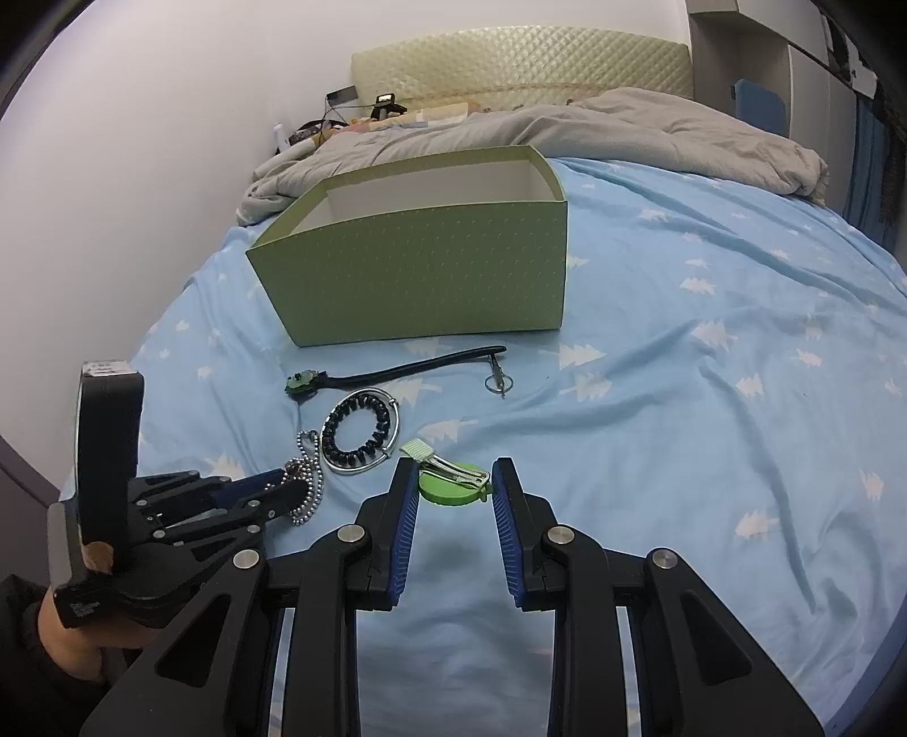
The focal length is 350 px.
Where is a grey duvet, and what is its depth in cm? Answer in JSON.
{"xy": [652, 130], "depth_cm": 52.8}
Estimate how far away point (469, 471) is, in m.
0.120
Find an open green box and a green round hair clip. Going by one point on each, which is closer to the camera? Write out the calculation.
Open green box: pixel (419, 272), depth ≈ 23.6 cm
Green round hair clip: pixel (448, 490), depth ≈ 11.1 cm
Compare the depths: 11.1 < 23.6
Answer: green round hair clip
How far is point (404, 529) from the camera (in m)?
0.085
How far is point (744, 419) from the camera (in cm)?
17.1
